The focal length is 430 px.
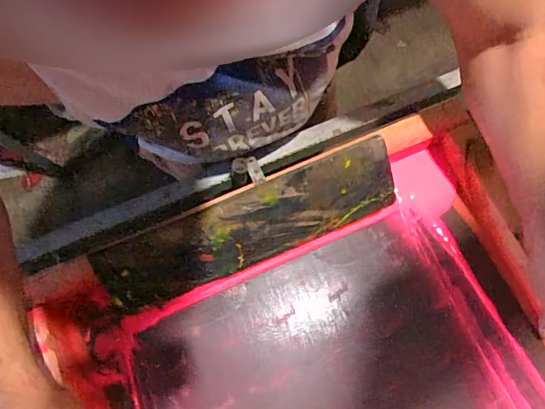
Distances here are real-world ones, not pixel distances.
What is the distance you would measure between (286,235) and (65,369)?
0.303 meters

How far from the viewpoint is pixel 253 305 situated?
0.560 meters

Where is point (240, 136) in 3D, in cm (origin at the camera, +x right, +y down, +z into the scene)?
(-3.6, -7.8, 49.5)

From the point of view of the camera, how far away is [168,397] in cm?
52.6

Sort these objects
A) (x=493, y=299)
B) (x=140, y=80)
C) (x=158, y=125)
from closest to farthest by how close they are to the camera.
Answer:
(x=140, y=80) → (x=158, y=125) → (x=493, y=299)

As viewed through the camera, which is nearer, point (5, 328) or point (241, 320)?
point (5, 328)

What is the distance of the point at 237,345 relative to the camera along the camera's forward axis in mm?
549

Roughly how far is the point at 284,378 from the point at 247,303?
0.103 metres

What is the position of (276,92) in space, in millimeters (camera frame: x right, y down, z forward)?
(4, -116, 446)

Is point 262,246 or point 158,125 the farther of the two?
point 262,246

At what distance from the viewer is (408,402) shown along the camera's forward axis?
51.6cm

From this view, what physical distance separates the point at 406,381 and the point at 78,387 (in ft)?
1.275

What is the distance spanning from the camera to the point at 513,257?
1.761 feet

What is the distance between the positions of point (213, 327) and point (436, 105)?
0.417m

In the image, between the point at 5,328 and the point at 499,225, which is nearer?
the point at 5,328

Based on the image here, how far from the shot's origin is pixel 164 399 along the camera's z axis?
525mm

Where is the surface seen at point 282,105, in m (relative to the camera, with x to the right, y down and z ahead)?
(0.011, -0.109, 0.475)

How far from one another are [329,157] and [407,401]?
0.309 m

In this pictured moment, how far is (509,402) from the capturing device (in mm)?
517

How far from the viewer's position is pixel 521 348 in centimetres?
53.4

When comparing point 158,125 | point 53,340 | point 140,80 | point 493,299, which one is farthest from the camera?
point 493,299

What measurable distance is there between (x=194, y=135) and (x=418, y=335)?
368 mm

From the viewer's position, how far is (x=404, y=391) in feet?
1.712
